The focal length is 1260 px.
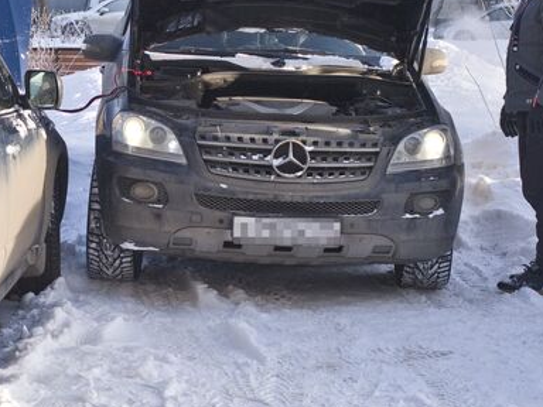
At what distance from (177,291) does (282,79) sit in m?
1.58

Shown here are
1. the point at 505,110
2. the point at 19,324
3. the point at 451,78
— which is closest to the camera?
the point at 19,324

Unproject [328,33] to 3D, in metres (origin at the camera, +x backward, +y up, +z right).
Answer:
(-8.10, 1.09, 0.37)

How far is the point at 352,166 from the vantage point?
6.58 meters

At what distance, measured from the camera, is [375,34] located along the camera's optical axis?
8.07m

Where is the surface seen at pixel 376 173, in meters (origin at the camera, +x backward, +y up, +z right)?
(-6.60, 0.16, 0.54)

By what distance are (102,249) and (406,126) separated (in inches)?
69.6

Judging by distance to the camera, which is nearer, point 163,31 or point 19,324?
point 19,324

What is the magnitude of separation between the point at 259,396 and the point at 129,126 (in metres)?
2.01

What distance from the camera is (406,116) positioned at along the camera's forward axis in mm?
6950

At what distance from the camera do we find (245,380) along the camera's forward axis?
17.7ft

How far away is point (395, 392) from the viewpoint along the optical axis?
17.5 ft

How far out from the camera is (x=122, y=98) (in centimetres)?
686

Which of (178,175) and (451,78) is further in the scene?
(451,78)

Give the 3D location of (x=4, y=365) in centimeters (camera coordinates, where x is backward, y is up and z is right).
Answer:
(-553, -71, -117)

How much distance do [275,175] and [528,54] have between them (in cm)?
174

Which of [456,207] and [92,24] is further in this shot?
[92,24]

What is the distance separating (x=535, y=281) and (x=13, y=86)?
122 inches

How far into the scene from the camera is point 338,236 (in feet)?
21.4

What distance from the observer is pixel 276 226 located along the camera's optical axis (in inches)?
255

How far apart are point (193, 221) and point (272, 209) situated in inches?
16.1

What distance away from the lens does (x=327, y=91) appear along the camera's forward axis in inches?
306

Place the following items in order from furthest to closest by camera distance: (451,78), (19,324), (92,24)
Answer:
(92,24) → (451,78) → (19,324)
